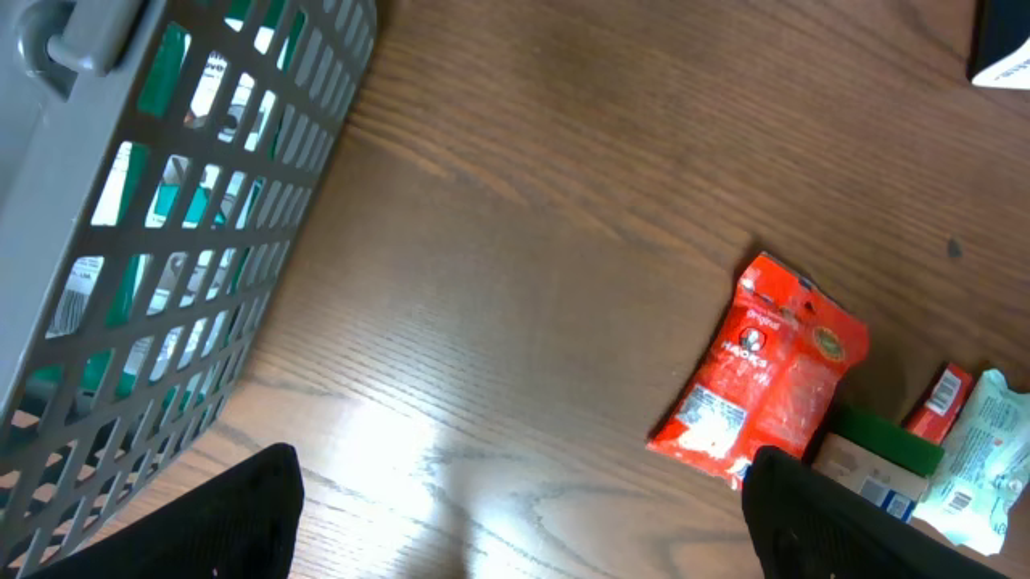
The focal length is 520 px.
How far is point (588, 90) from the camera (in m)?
0.39
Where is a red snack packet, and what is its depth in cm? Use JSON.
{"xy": [931, 420], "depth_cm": 40.6}
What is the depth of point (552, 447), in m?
0.41
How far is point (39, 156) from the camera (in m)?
0.12
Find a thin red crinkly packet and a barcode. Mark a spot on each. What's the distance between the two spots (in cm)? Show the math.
Thin red crinkly packet: pixel (789, 344), depth ≈ 37.3 cm
Barcode: pixel (945, 391), depth ≈ 40.7 cm
Gap in the image plane ≈ 14.8 cm
Depth gap = 40.7 − 37.3 = 3.4 cm
Distance = √(gap in the image plane² + depth gap²) = √(14.8² + 3.4²) = 15.2 cm
